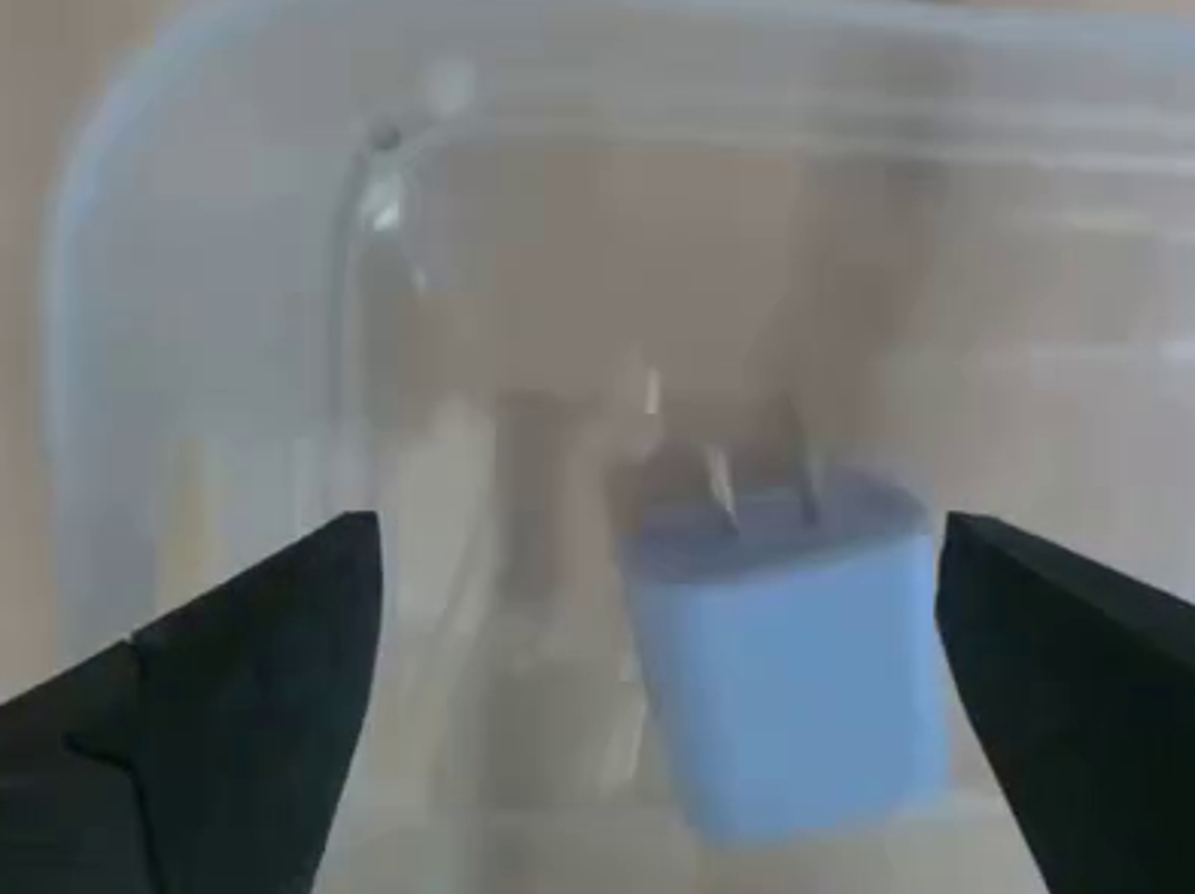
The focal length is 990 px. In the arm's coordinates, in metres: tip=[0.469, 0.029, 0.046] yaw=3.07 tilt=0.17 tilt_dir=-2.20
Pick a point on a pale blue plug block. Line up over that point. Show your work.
Pale blue plug block: pixel (786, 630)
Spot straight below the gripper: (627, 444)
Offset right in the picture ≈ 0.021 m
Offset up in the picture ≈ -0.023 m
Picture right, in the arm's axes = (cos(yaw), sin(yaw)) = (cos(3.07), sin(3.07)) = (-0.997, 0.072)
Picture up, in the arm's axes = (-sin(yaw), cos(yaw)) = (-0.072, -0.997)
Move = offset right × picture right + offset up × picture up = 0.021 × (-0.997, 0.072) + (-0.023) × (-0.072, -0.997) = (-0.019, 0.024) m
Target = tip + move = (0.469, 0.029) + (-0.019, 0.024) = (0.450, 0.053) m
Distance to move = √((-0.019)² + 0.024²) = 0.031 m
Lined up already (within 0.02 m)? 0.031 ≥ 0.02, so no
